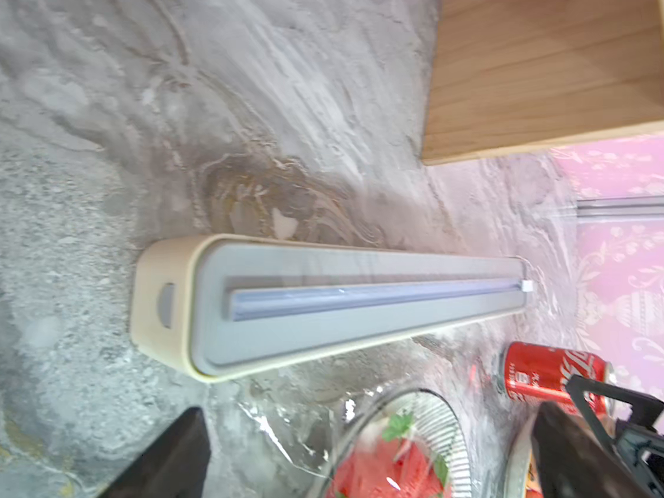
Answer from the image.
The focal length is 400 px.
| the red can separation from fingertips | 43 centimeters |
